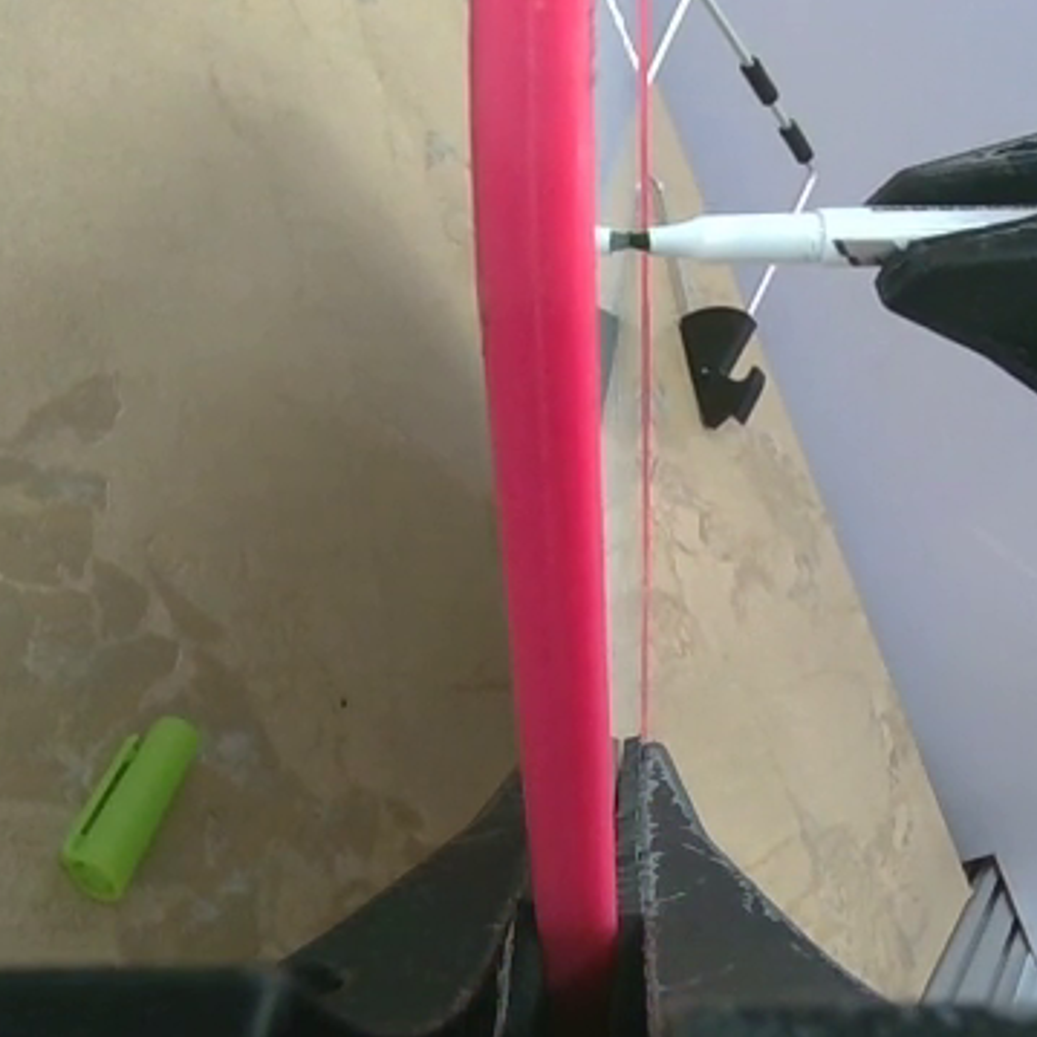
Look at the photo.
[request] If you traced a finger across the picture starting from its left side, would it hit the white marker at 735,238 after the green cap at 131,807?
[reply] yes
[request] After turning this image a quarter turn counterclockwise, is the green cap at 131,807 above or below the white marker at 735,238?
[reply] below
